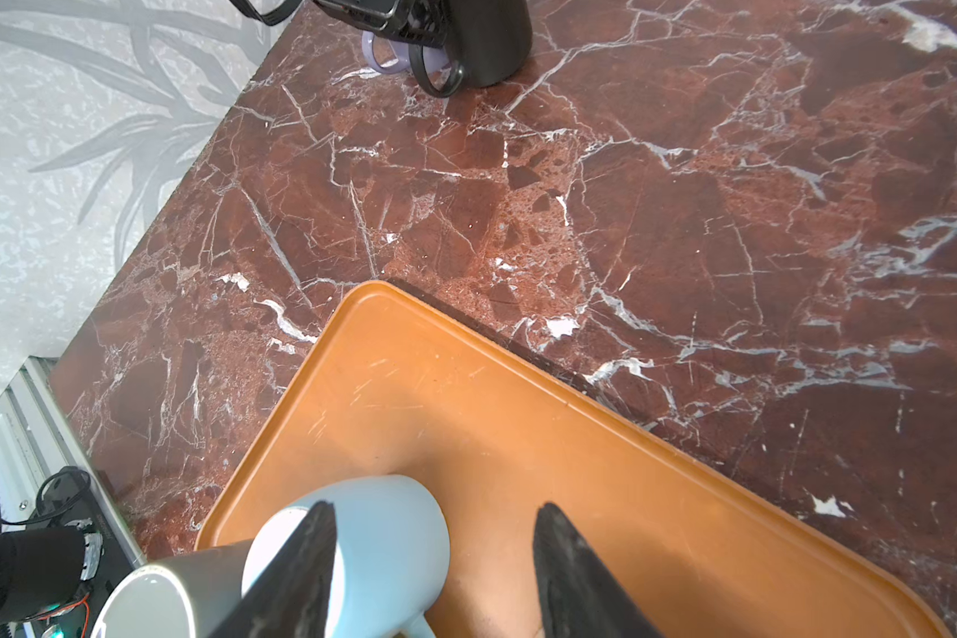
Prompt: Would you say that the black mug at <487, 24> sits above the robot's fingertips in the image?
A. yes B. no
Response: A. yes

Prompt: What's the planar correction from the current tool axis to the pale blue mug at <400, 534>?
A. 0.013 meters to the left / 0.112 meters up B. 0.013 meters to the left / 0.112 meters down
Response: B. 0.013 meters to the left / 0.112 meters down

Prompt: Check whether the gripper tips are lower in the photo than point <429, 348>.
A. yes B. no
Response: A. yes

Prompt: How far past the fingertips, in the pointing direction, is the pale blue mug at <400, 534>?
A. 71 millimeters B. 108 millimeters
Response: A. 71 millimeters

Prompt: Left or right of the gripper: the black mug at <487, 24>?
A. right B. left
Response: A. right

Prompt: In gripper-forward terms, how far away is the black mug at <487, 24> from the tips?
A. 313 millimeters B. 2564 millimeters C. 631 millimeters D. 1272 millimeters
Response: A. 313 millimeters

